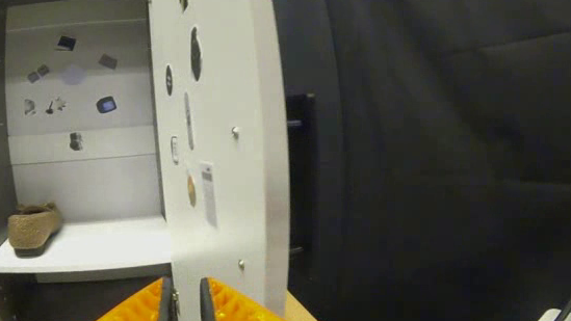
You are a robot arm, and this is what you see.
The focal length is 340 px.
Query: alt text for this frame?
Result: A wrist-camera view of a white cabinet with a brown shoe inside, next to a black cloth backdrop.
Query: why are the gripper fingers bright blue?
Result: They aren't blue, the gripper fingers are orange.
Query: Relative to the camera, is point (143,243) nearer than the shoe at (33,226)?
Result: no
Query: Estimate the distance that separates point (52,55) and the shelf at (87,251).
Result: about 20.2in
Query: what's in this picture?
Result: A white shelving unit with small stickers or magnets on its surfaces and a brown shoe on a shelf, with black fabric to the right and orange gripper fingers at the bottom edge.
